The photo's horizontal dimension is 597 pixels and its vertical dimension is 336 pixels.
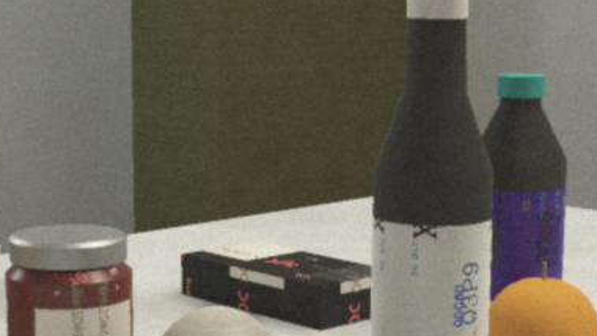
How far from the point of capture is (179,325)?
28.45 inches

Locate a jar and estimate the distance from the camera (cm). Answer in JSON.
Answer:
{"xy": [69, 327], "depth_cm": 72.9}

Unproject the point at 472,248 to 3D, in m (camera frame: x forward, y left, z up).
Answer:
(0.703, -0.085, -0.040)

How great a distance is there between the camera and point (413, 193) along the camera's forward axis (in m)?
0.696

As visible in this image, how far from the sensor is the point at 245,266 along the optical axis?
1.010 meters

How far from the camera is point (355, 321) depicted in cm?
97.6

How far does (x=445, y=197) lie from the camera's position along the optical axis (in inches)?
27.32

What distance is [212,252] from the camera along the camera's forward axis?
3.477 feet

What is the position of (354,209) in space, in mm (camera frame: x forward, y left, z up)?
(1440, -56, -42)

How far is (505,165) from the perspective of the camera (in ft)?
2.911

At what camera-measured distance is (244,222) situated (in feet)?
4.473

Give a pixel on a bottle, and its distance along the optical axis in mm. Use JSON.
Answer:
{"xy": [431, 241], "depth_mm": 697}
